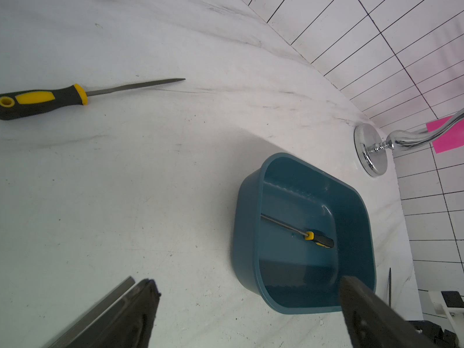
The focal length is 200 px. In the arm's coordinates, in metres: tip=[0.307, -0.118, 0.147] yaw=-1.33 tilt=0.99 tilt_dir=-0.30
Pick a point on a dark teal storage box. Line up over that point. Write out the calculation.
Dark teal storage box: at (294, 271)
Where the gripper would land: (161, 266)
Gap right in the picture: about 0.194 m
Gap up in the picture: about -0.018 m
Picture right, in the arm's axes = (cos(yaw), sin(yaw)) = (cos(-1.33), sin(-1.33)) = (0.238, -0.971)
Picture up, in the arm's axes = (-sin(yaw), cos(yaw)) = (0.971, 0.238)
Move = gap right * picture right + gap up * picture up = 0.194 * (0.238, -0.971) + (-0.018) * (0.971, 0.238) = (0.029, -0.193) m
Goal = tip + move = (0.307, -0.118) + (0.029, -0.193) = (0.336, -0.311) m
Distance to move = sqrt(0.029^2 + (-0.193)^2) = 0.195 m
Lined up before the move (within 0.02 m)? 0.195 >= 0.02, so no
